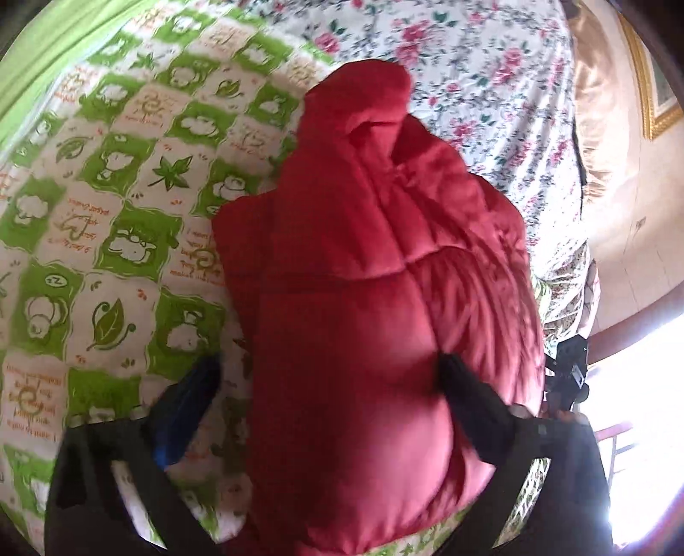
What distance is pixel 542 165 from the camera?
0.962 ft

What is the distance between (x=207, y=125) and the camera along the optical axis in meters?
0.147

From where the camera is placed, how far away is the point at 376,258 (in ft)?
0.313

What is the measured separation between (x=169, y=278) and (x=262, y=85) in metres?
0.173

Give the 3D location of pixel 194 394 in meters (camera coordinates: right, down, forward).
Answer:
(-0.049, 0.042, 0.080)

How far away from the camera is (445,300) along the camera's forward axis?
0.112 meters

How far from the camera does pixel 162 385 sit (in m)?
0.099

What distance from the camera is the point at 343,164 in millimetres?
108

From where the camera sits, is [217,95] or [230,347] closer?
[230,347]

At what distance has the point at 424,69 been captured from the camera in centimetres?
20.5

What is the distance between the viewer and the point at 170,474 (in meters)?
0.082

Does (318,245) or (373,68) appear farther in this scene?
(373,68)

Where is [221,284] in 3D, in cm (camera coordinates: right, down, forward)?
(-6.0, 0.3, 13.8)

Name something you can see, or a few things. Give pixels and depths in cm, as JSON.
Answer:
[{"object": "bedspread", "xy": [128, 205], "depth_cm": 11.2}, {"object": "quilted jacket", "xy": [375, 299], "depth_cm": 9.0}, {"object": "floral quilt", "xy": [491, 85], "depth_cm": 20.2}]

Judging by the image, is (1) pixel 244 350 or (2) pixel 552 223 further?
(2) pixel 552 223

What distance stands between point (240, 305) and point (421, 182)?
0.125 meters

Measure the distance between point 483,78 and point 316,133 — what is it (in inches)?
10.02

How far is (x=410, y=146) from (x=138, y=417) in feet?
0.704
